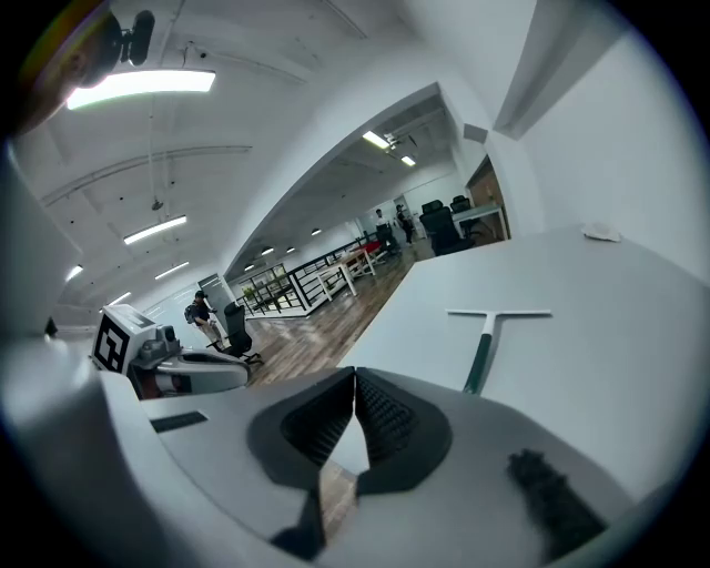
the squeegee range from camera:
26 cm
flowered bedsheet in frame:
false
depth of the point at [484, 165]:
194 cm
